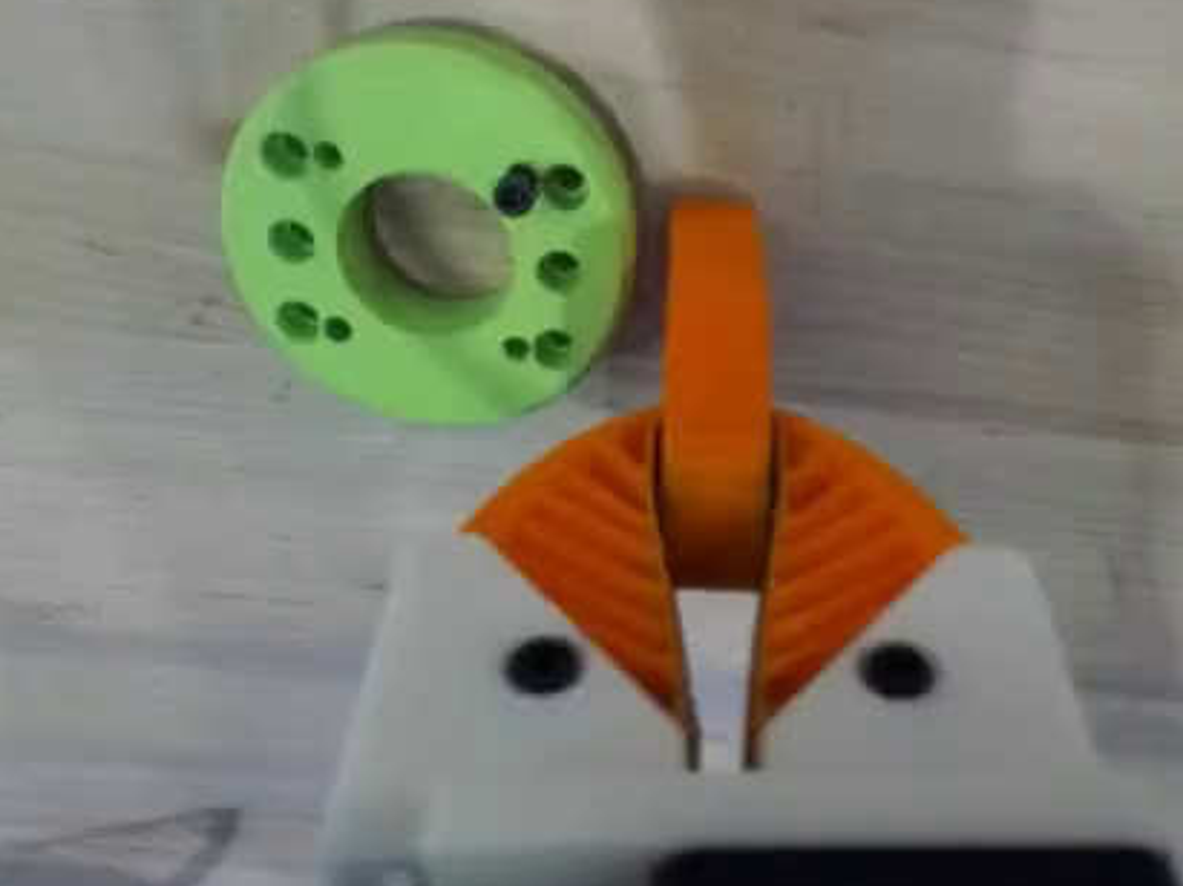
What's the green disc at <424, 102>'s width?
About 8.8 centimeters
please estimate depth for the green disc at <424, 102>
About 21.0 centimeters
